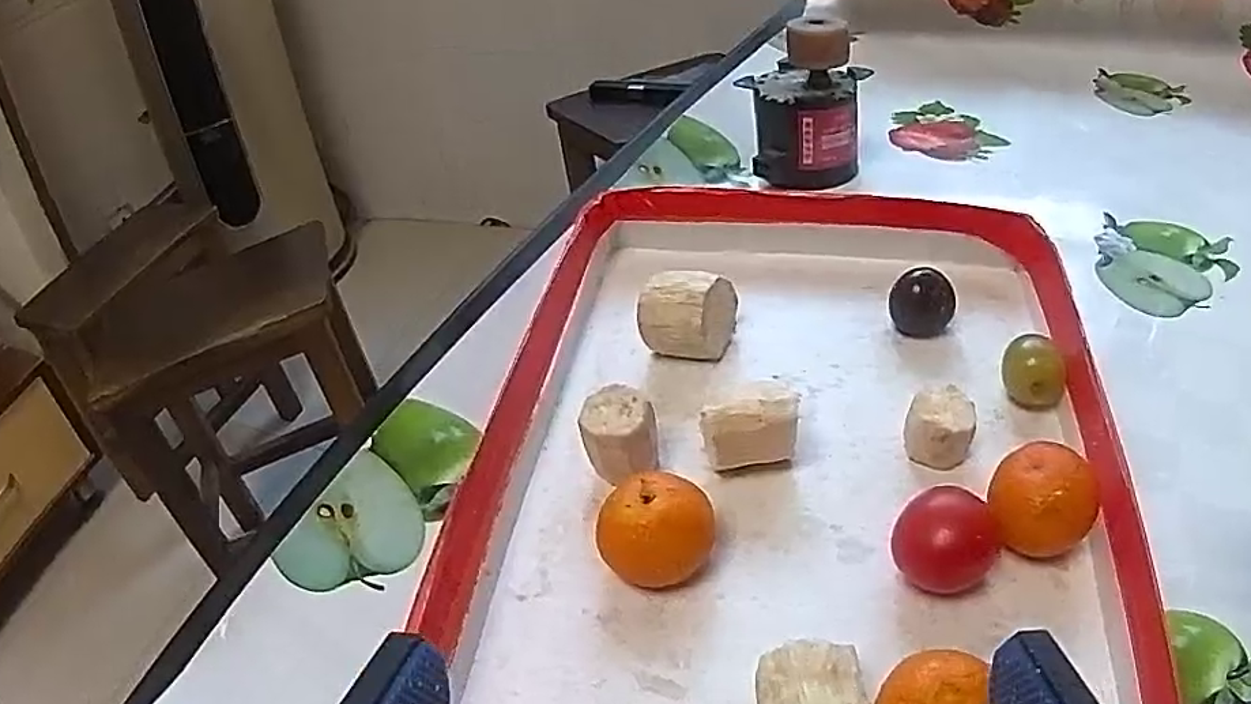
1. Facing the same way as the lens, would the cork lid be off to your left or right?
Right.
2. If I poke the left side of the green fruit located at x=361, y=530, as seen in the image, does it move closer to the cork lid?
Yes.
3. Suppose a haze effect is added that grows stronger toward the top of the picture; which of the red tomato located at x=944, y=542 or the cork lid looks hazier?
The cork lid.
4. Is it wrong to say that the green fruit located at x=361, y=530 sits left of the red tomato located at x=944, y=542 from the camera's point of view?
No.
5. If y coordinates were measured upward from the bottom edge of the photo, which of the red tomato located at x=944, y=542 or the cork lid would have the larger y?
The cork lid.
